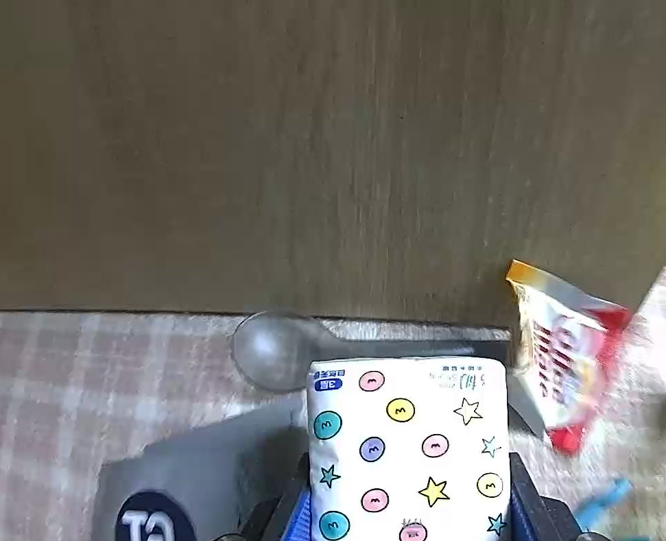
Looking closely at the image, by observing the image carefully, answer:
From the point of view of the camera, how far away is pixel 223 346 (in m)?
0.129

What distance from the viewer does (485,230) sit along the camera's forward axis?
126 millimetres

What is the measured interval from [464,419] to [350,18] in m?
0.106

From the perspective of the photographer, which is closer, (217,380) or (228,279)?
(217,380)

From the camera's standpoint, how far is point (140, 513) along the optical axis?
9.7 cm

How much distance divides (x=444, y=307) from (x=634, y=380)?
0.071 meters

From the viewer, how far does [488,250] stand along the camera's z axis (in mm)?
128

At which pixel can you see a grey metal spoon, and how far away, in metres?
(269,351), 0.129 metres

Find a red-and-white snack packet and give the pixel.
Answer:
(562, 361)

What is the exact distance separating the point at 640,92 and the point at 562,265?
6.4 centimetres

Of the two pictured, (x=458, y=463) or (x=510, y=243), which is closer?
(x=458, y=463)

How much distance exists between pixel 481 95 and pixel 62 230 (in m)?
0.169

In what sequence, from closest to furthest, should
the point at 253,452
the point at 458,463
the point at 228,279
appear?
the point at 458,463 → the point at 253,452 → the point at 228,279

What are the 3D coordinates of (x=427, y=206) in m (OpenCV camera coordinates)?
(0.028, -0.020, 0.127)

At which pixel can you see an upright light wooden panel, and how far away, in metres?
[316, 106], 0.118 metres

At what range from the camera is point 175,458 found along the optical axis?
0.105 metres

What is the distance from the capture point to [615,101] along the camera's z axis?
0.095 metres

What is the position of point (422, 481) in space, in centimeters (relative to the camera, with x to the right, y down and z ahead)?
(1.9, 4.6, 8.3)

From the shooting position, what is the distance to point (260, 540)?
0.073 metres

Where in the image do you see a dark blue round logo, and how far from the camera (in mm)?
(156, 529), 94 mm

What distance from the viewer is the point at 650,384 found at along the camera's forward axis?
0.352 feet
